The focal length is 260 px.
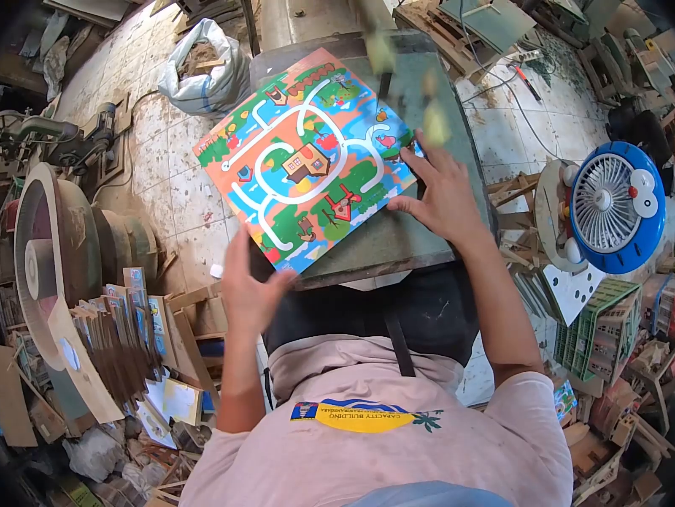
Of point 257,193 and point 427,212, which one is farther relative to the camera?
point 257,193

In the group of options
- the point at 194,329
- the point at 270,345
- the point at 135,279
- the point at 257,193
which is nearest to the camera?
the point at 257,193

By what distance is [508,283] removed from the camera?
0.998ft

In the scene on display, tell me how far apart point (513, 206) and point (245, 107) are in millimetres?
1092

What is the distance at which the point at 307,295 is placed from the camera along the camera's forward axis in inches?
19.56

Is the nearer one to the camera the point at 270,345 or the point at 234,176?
the point at 234,176

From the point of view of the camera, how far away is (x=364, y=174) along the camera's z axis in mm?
376

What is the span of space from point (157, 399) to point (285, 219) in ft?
2.62

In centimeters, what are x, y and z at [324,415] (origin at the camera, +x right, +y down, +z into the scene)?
(-1.8, 19.9, 27.7)

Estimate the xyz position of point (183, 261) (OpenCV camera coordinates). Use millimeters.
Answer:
(-762, 36, 1127)

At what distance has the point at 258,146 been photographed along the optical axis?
1.257 ft

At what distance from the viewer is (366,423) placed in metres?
0.25

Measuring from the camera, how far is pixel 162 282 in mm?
1110

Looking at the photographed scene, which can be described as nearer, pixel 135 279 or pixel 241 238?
pixel 241 238

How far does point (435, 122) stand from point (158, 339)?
32.94 inches

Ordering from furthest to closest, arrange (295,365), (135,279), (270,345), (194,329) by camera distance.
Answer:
(194,329), (135,279), (270,345), (295,365)

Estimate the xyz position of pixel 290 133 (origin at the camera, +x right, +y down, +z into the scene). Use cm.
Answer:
(-7.5, -19.0, 37.9)

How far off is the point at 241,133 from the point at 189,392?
670 mm

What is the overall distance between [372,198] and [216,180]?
259 mm

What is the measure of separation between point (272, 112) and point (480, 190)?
36.6 cm

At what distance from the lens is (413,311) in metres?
0.45

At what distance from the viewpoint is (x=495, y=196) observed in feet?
2.28

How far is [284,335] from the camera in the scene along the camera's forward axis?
0.49 metres
